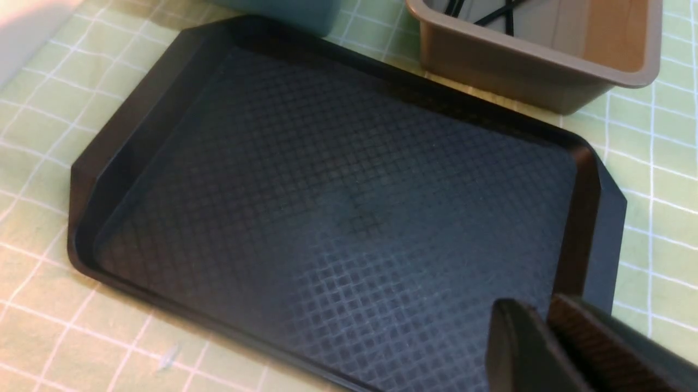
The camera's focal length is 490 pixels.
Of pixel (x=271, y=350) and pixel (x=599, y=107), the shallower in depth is pixel (x=271, y=350).
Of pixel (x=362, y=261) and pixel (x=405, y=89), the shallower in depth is pixel (x=362, y=261).
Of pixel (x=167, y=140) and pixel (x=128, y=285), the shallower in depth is pixel (x=128, y=285).
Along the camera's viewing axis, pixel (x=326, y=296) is 39cm out.
